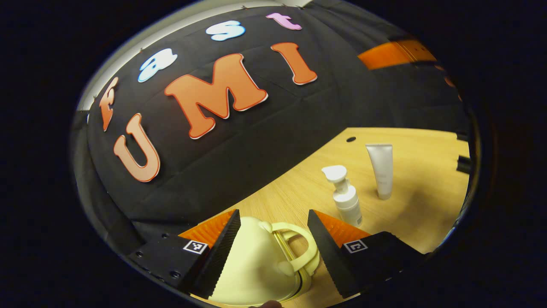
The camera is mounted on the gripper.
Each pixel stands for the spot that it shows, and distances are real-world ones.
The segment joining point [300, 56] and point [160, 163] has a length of 88.2 cm.
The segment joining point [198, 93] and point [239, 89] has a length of 17.4 cm.
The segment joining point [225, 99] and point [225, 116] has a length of 8.4 cm.
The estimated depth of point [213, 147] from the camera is 52.9 cm.
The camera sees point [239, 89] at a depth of 49.2 cm.
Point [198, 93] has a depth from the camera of 43.4 cm.
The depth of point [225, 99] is 48.8 cm.
